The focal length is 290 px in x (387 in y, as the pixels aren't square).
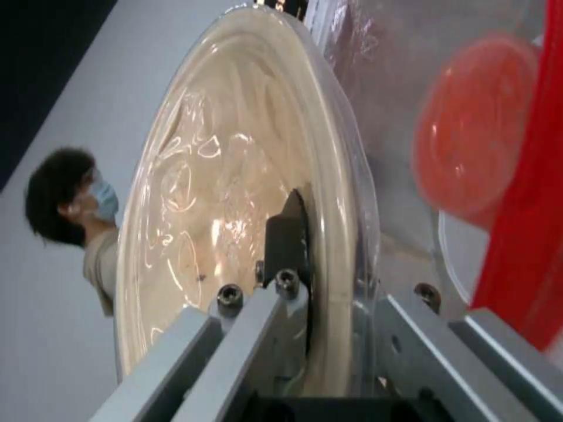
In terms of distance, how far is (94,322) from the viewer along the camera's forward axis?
8.267ft

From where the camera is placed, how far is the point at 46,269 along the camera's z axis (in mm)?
2733

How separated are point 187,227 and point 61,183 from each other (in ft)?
3.128

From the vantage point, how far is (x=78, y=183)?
95.7 cm

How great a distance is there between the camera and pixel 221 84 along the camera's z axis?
191 mm

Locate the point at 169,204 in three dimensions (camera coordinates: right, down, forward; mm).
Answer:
(-85, -5, 216)

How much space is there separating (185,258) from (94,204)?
98.8 cm

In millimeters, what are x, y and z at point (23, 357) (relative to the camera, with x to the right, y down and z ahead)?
(-2227, 949, 2427)

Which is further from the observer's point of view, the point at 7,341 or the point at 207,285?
the point at 7,341

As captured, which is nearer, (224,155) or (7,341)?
(224,155)

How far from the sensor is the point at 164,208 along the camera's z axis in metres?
0.216

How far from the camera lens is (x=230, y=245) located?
19.7 centimetres

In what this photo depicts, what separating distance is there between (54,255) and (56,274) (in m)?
0.159

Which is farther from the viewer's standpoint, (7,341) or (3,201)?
(3,201)

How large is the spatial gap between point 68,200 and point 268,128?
1.027 m

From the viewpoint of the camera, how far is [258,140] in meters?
0.178

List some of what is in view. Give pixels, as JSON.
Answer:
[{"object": "red lidded cup", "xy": [472, 126]}]

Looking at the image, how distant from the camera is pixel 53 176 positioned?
89.7 cm
